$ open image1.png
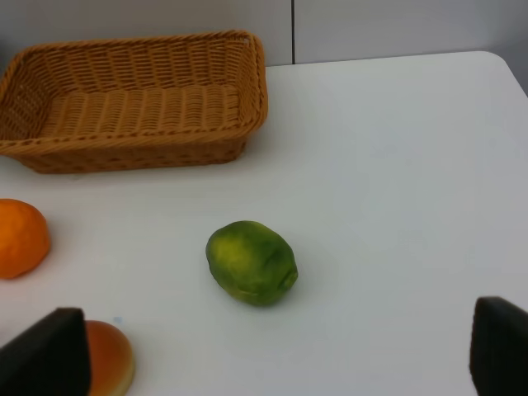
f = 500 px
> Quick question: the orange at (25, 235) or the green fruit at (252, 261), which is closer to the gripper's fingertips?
The green fruit.
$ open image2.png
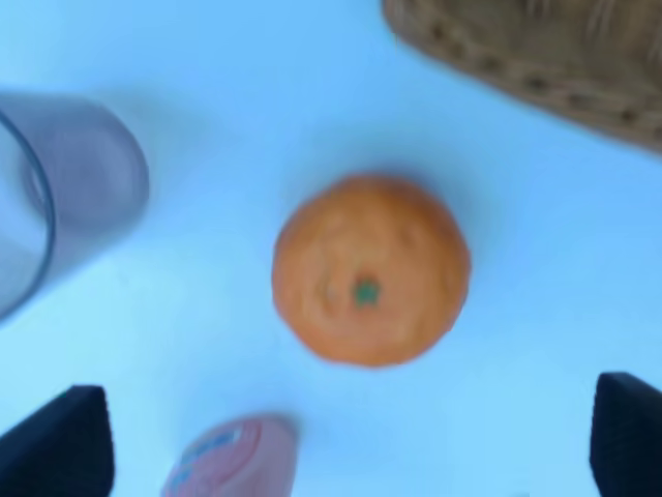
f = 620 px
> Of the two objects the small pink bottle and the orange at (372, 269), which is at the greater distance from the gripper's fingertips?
The small pink bottle.
